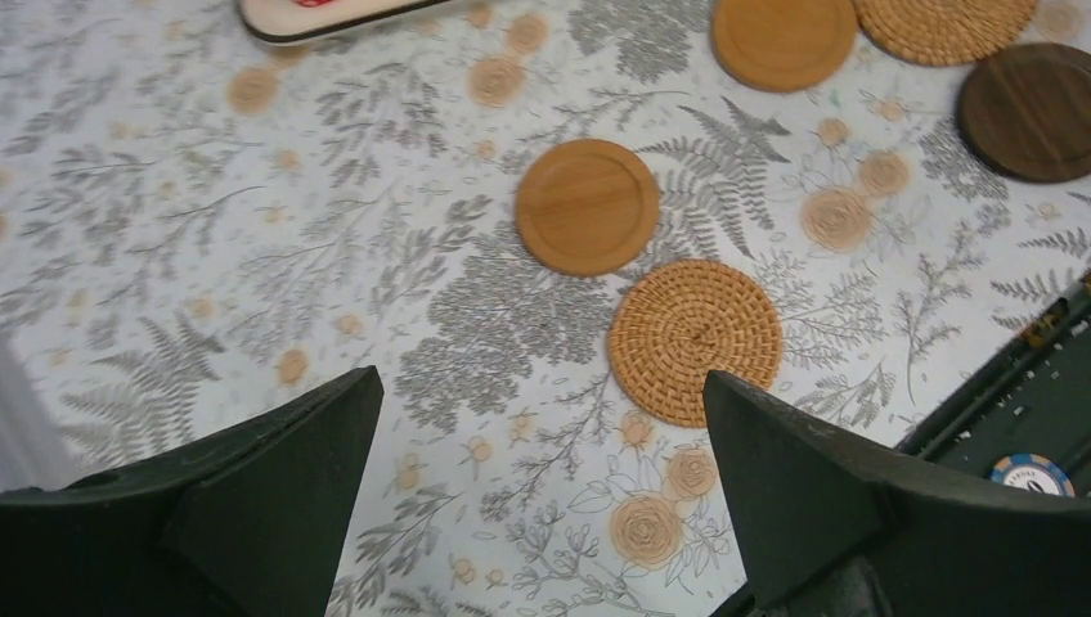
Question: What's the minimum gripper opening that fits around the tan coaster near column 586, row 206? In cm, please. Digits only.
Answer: 9.0

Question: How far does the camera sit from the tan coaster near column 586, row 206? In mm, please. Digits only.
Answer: 347

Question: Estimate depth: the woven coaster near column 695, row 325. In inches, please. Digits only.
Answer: 12.8

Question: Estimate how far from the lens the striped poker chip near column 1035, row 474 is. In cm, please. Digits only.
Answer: 28.7

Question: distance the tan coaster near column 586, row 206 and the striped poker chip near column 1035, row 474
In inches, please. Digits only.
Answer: 11.2

